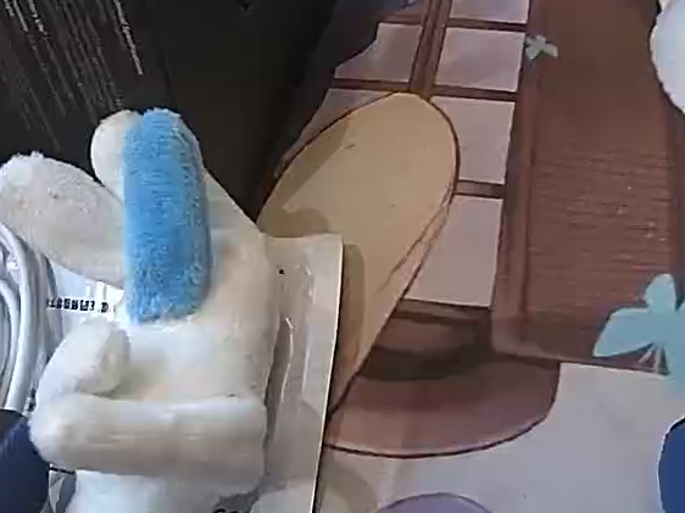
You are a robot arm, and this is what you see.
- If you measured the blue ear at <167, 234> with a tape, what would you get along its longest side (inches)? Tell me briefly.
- around 1.2 inches
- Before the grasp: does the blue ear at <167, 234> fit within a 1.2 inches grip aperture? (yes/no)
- yes
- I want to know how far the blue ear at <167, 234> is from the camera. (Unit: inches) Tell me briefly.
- 4.3 inches.
